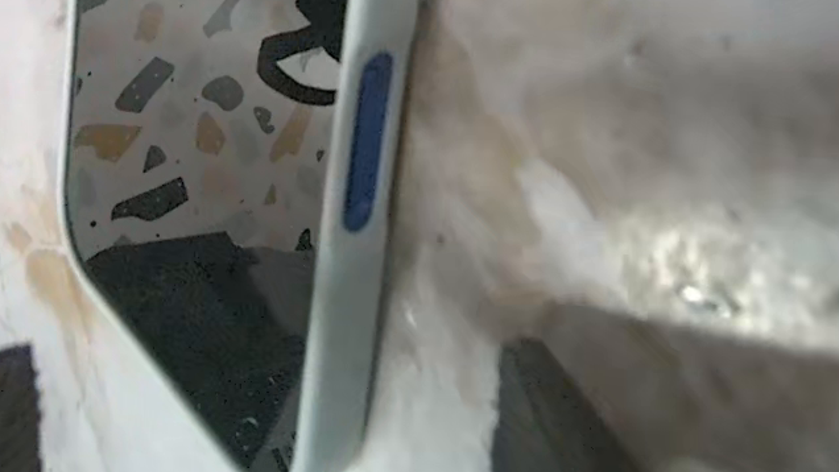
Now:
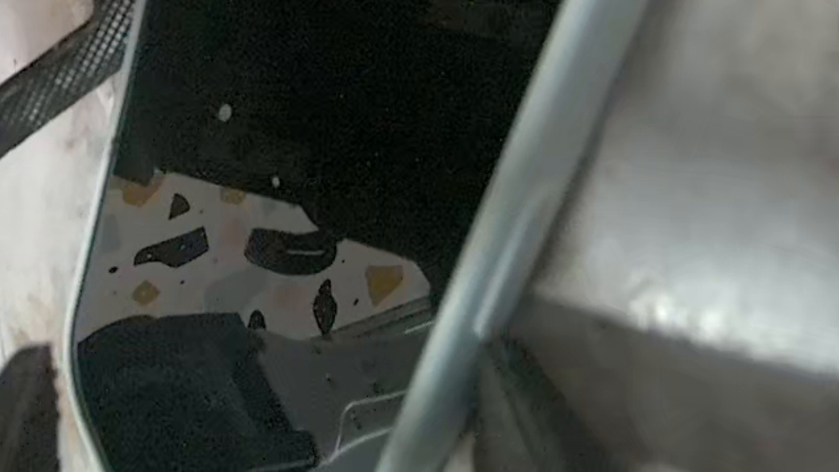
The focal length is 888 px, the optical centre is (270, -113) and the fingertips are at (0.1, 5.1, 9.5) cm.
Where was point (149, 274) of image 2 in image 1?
[130, 121]
